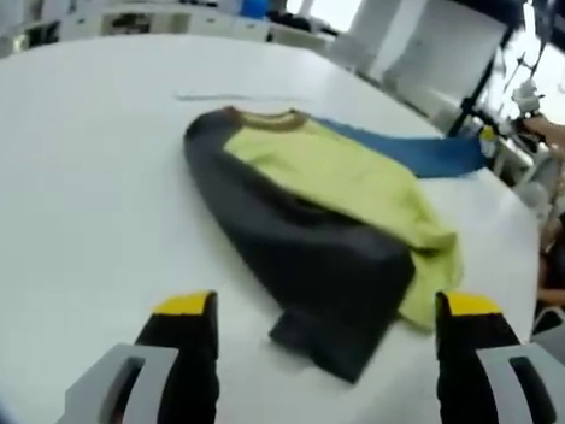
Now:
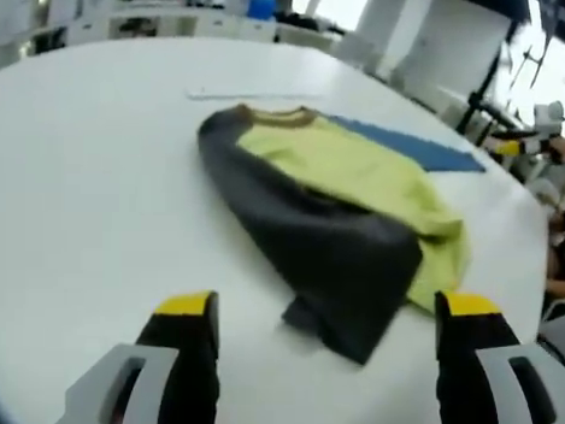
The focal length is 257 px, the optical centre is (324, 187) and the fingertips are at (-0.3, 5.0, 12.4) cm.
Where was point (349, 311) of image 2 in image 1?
[339, 328]
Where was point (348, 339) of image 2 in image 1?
[338, 356]
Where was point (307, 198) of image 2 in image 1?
[296, 207]
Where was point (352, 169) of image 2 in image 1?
[342, 176]
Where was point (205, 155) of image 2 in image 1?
[192, 160]
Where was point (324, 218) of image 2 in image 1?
[314, 229]
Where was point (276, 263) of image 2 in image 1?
[263, 277]
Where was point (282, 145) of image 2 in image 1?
[270, 149]
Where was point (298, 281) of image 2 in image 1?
[286, 296]
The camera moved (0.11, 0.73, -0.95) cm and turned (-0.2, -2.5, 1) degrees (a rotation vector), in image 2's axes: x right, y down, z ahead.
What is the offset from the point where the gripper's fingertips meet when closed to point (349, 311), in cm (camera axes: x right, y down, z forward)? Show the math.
In image 1: (339, 328)
Lens distortion: too large to triangulate
Depth by eye ≈ 16.0 cm
Right of the camera ≈ 1.7 cm
Down from the camera ≈ 8.5 cm
Offset = (right, down, depth) - fingertips = (1.7, 8.5, 16.0) - (-0.3, 5.0, 12.4) = (2.0, 3.5, 3.6) cm
If I closed now, would that point be between the fingertips? no
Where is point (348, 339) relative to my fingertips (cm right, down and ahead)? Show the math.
In image 1: (338, 356)
Lens distortion: too large to triangulate
Depth by eye ≈ 15.0 cm
Right of the camera ≈ 1.6 cm
Down from the camera ≈ 10.2 cm
Offset = (right, down, depth) - fingertips = (1.6, 10.2, 15.0) - (-0.3, 5.0, 12.4) = (1.9, 5.2, 2.6) cm
If I closed now, would that point be between the fingertips? no
